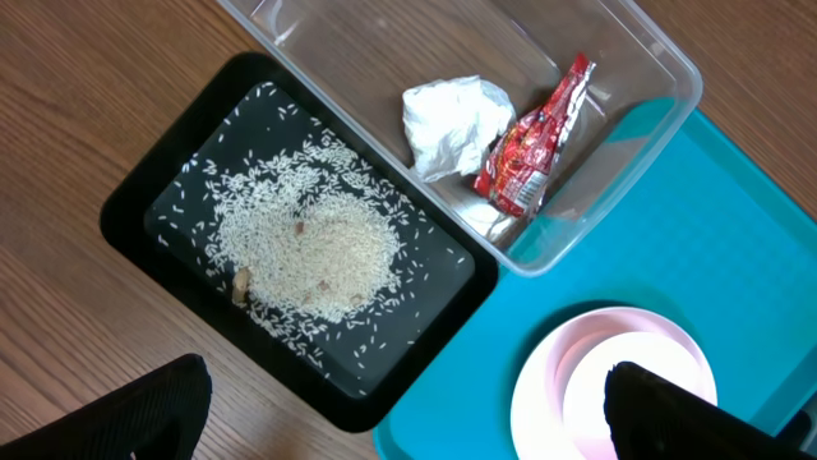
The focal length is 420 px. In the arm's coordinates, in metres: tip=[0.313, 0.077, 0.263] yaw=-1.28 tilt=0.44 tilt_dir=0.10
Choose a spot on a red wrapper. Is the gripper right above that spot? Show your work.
Red wrapper: pixel (512, 179)
Spot straight below the gripper: (382, 262)
Gap right in the picture ≈ 0.101 m
Gap up in the picture ≈ 0.070 m
Picture right, in the arm's axes = (cos(yaw), sin(yaw)) = (cos(-1.28), sin(-1.28)) = (0.287, -0.958)
Picture up, in the arm's axes = (-sin(yaw), cos(yaw)) = (0.958, 0.287)
Move = gap right * picture right + gap up * picture up = 0.101 * (0.287, -0.958) + 0.070 * (0.958, 0.287) = (0.096, -0.077) m
Target = tip + move = (0.313, 0.077) + (0.096, -0.077) = (0.409, 0.000) m
Length of the move = sqrt(0.096^2 + (-0.077)^2) = 0.123 m
Lined up (within 0.02 m)? 0.123 >= 0.02, so no
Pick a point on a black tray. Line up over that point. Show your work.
Black tray: pixel (352, 396)
Spot straight below the gripper: (382, 262)
Gap right in the picture ≈ -0.024 m
Gap up in the picture ≈ -0.119 m
Picture right, in the arm's axes = (cos(yaw), sin(yaw)) = (cos(-1.28), sin(-1.28)) = (0.287, -0.958)
Picture up, in the arm's axes = (-sin(yaw), cos(yaw)) = (0.958, 0.287)
Move = gap right * picture right + gap up * picture up = -0.024 * (0.287, -0.958) + (-0.119) * (0.958, 0.287) = (-0.121, -0.011) m
Target = tip + move = (0.313, 0.077) + (-0.121, -0.011) = (0.192, 0.066) m
Length of the move = sqrt((-0.121)^2 + (-0.011)^2) = 0.121 m
Lined up before the move (within 0.02 m)? 0.121 >= 0.02, so no
